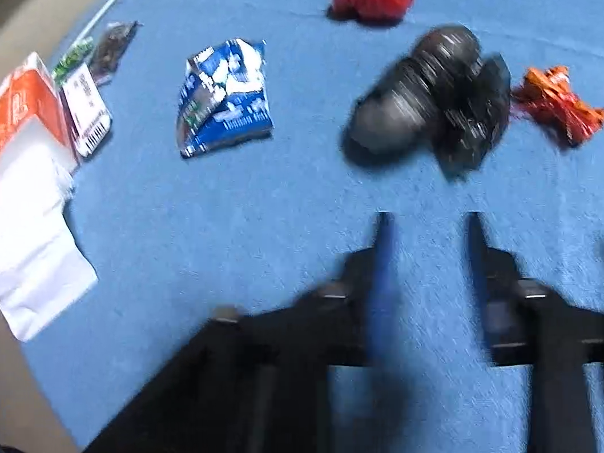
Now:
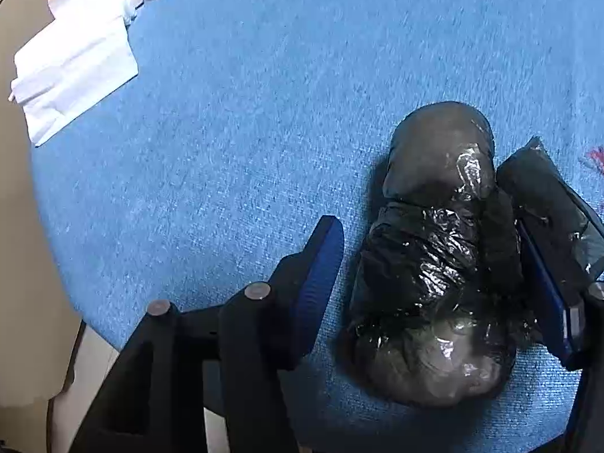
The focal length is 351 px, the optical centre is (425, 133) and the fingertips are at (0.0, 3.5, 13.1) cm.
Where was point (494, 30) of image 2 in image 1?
[468, 196]
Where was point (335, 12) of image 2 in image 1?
[286, 202]
